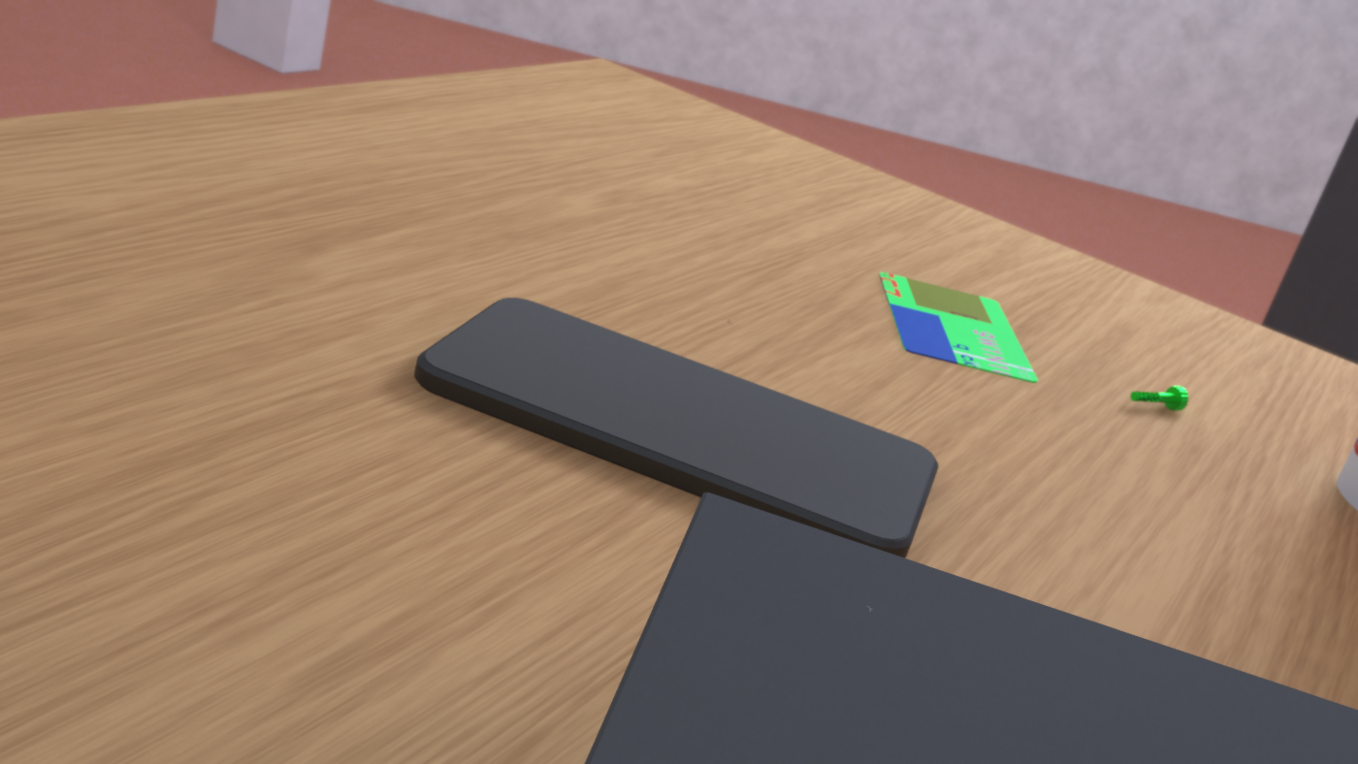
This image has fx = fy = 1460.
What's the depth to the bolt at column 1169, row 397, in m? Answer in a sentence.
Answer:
From the lens, the bolt at column 1169, row 397 is about 0.567 m away.
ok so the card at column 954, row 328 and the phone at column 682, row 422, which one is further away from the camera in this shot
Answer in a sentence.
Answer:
Between the card at column 954, row 328 and the phone at column 682, row 422, the greater distance from the camera belongs to the card.
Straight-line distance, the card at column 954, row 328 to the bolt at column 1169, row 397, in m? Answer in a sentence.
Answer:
Taking depth into account, the card at column 954, row 328 and the bolt at column 1169, row 397 are 0.087 m apart.
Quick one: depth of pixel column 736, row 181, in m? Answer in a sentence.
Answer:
The camera's distance to pixel column 736, row 181 comes out to 0.704 m.
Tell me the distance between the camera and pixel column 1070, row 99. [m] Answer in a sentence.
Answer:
Pixel column 1070, row 99 lies at roughly 3.872 m from the camera.
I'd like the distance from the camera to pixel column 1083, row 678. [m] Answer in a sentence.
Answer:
The camera sees pixel column 1083, row 678 at a depth of 0.252 m.
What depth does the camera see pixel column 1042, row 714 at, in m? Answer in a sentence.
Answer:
In this image, the depth of pixel column 1042, row 714 is roughly 0.239 m.
